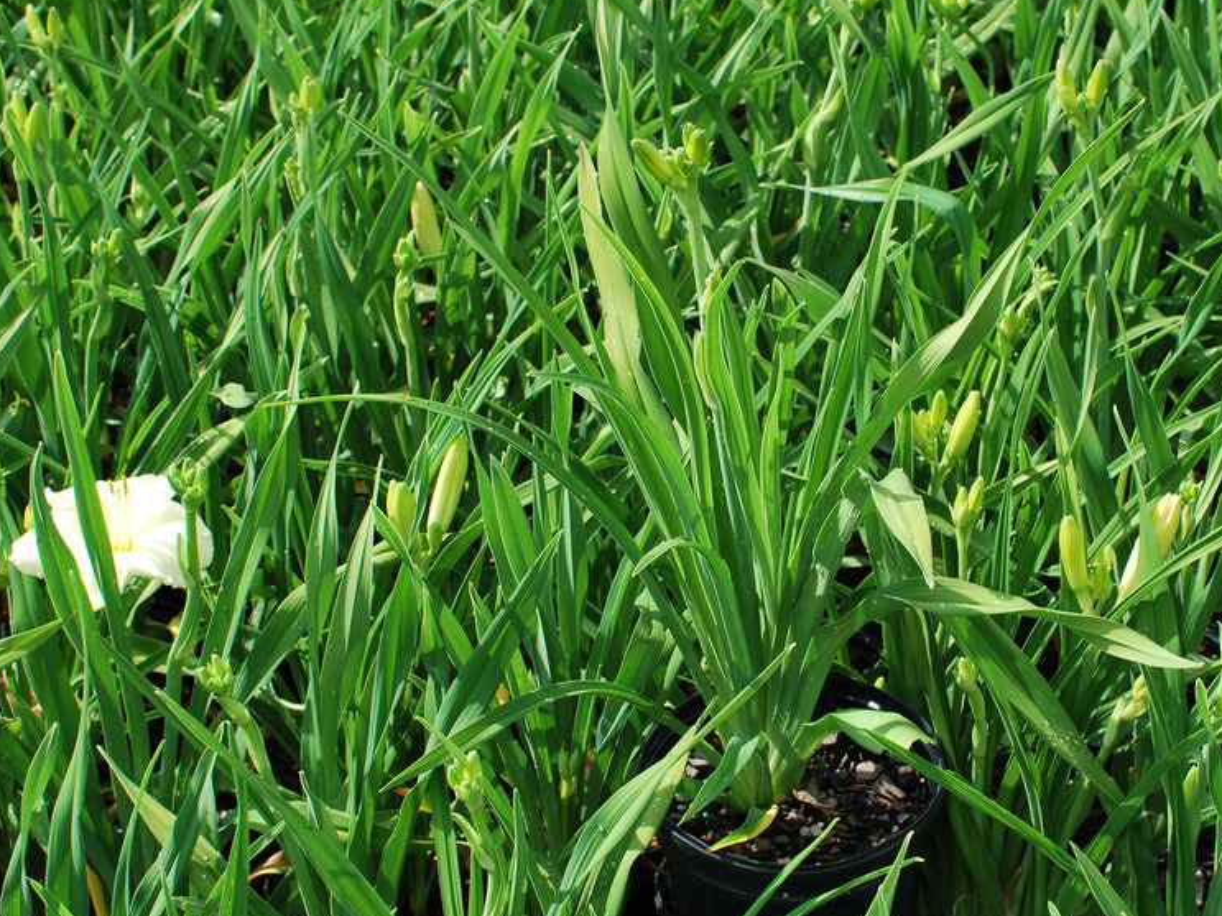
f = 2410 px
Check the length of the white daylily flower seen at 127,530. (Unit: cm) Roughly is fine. 12 cm
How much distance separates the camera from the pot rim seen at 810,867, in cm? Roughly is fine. 134 cm
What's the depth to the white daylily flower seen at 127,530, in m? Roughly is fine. 1.44 m
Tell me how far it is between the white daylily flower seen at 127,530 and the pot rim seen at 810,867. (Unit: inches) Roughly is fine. 18 in
